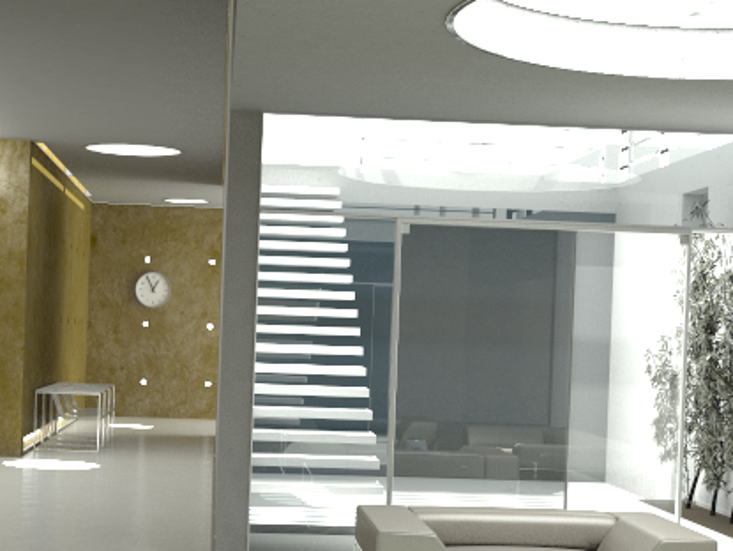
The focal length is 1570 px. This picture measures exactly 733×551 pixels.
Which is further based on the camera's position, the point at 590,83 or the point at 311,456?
the point at 311,456

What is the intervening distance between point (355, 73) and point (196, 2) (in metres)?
1.73

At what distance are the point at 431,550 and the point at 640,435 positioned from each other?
3.19 meters

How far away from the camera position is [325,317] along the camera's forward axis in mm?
9338

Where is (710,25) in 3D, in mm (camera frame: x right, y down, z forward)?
(1656, -1198, 7662)

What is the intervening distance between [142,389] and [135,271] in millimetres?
1836

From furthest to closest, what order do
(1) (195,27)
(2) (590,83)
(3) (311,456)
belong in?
(1) (195,27)
(3) (311,456)
(2) (590,83)

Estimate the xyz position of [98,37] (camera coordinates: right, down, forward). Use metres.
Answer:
(-1.78, -1.57, 10.44)

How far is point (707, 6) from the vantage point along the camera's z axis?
737cm

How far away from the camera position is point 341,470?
9317 millimetres

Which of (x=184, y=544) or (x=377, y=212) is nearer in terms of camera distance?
(x=377, y=212)

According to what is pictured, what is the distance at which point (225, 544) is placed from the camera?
9.23 metres

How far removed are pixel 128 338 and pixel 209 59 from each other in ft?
44.4

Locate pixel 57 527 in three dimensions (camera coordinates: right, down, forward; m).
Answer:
(-2.13, 1.73, 10.66)

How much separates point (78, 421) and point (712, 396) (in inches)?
512

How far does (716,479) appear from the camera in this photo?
11.3 metres

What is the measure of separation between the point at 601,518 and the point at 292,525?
244cm

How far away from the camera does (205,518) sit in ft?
37.7

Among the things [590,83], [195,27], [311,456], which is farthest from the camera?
[195,27]

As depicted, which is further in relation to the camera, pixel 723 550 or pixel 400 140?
pixel 723 550

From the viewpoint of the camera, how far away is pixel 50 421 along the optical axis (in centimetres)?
1866

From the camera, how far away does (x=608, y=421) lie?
9434 millimetres

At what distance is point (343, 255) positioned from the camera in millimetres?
9357
